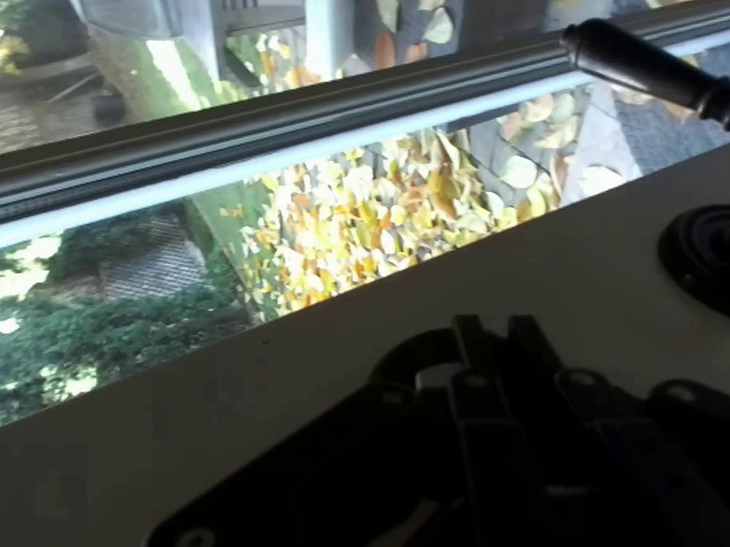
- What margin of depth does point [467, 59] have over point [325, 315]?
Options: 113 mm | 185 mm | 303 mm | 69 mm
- 185 mm
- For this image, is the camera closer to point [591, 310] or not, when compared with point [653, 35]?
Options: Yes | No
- Yes
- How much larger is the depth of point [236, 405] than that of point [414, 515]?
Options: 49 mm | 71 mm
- 71 mm
